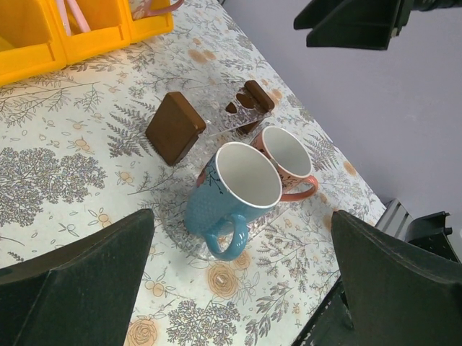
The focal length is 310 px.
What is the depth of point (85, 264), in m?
0.087
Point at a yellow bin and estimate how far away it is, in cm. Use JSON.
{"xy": [19, 28], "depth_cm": 34.7}
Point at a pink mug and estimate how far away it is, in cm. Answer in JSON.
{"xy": [276, 143], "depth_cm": 40.9}
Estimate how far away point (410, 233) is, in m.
0.455
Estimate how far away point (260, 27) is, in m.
0.851
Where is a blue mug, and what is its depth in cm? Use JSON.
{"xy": [219, 207], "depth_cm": 30.2}
